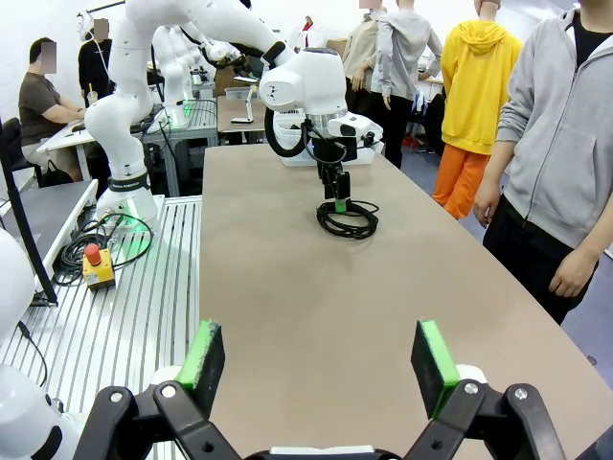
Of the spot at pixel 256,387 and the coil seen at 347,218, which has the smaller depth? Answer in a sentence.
Between the coil seen at 347,218 and the spot at pixel 256,387, the nearer to the camera turns out to be the spot at pixel 256,387.
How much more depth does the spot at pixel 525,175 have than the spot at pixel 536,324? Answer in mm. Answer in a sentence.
The range offset of the spot at pixel 525,175 beyond the spot at pixel 536,324 is 253 mm.
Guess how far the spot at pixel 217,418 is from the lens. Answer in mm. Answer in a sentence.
The estimated depth of the spot at pixel 217,418 from the camera is 373 mm.
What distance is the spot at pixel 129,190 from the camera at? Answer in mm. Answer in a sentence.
Seen from the camera, the spot at pixel 129,190 lies at a depth of 916 mm.
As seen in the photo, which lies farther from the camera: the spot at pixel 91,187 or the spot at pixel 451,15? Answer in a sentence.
In terms of distance to the camera, between the spot at pixel 91,187 and the spot at pixel 451,15 the larger belongs to the spot at pixel 451,15.
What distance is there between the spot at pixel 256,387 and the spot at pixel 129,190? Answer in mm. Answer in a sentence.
The estimated distance from the spot at pixel 129,190 to the spot at pixel 256,387 is 751 mm.
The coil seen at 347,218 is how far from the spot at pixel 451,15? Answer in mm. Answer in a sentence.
The straight-line distance between the spot at pixel 451,15 and the coil seen at 347,218 is 3878 mm.
